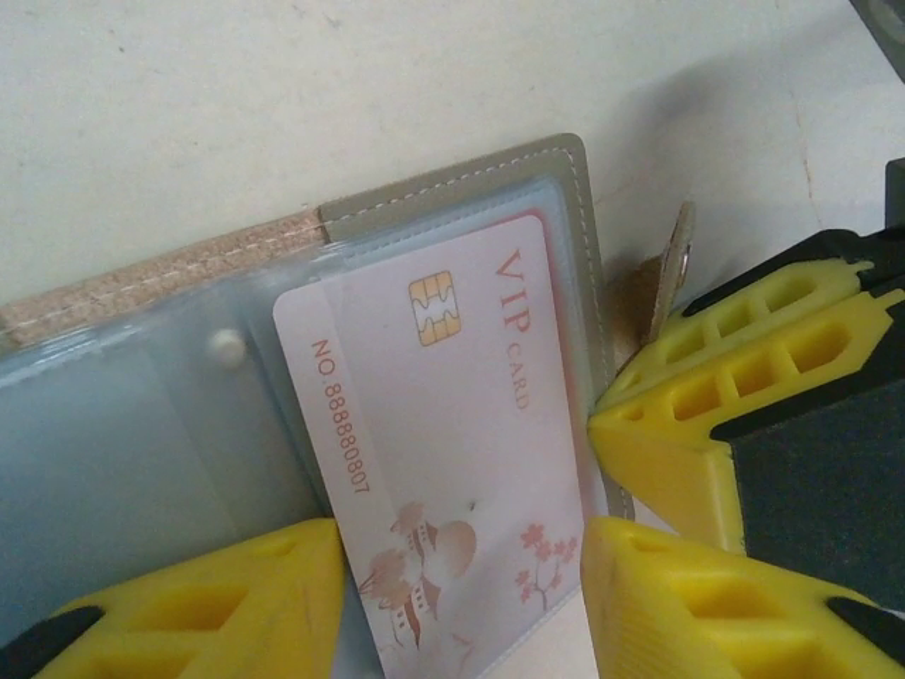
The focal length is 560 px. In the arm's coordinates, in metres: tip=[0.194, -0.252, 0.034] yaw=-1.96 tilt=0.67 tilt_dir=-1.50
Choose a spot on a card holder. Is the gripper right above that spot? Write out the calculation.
Card holder: at (424, 191)
Going straight down, the gripper lands at: (423, 517)
Offset right in the image ≈ 0.004 m
Offset up in the image ≈ 0.060 m
Image right, in the arm's axes = (cos(yaw), sin(yaw)) = (cos(-1.96), sin(-1.96)) = (-0.379, -0.925)
Image up, in the arm's axes = (-sin(yaw), cos(yaw)) = (0.925, -0.379)
Move = offset right × image right + offset up × image up = 0.004 × (-0.379, -0.925) + 0.060 × (0.925, -0.379) = (0.054, -0.026) m
Target = tip + move = (0.194, -0.252) + (0.054, -0.026) = (0.248, -0.278) m
Distance to move = √(0.054² + (-0.026)²) = 0.060 m
Lined up (within 0.02 m)? 0.060 ≥ 0.02, so no
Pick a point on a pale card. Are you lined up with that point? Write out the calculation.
Pale card: at (440, 453)
Going straight down, the gripper lands at: (423, 517)
Offset right in the image ≈ 0.004 m
Offset up in the image ≈ 0.012 m
Image right, in the arm's axes = (cos(yaw), sin(yaw)) = (cos(-1.96), sin(-1.96)) = (-0.379, -0.925)
Image up, in the arm's axes = (-sin(yaw), cos(yaw)) = (0.925, -0.379)
Move = offset right × image right + offset up × image up = 0.004 × (-0.379, -0.925) + 0.012 × (0.925, -0.379) = (0.010, -0.008) m
Target = tip + move = (0.194, -0.252) + (0.010, -0.008) = (0.204, -0.260) m
Distance to move = √(0.010² + (-0.008)²) = 0.013 m
Lined up (within 0.02 m)? 0.013 < 0.02, so yes
